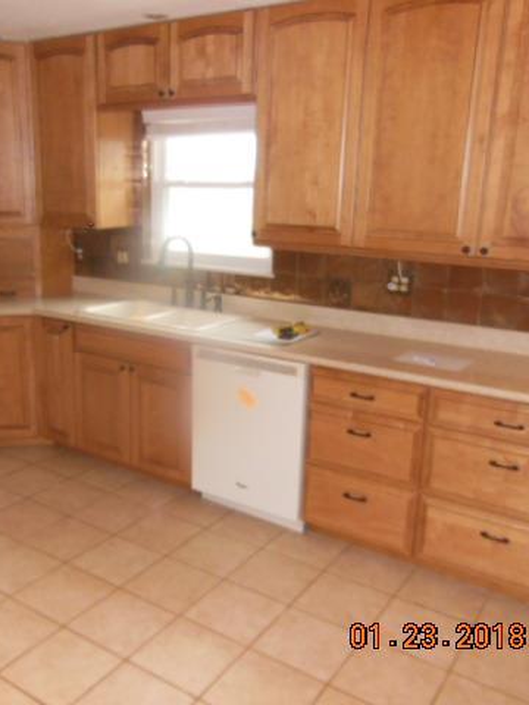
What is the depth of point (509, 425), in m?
2.51
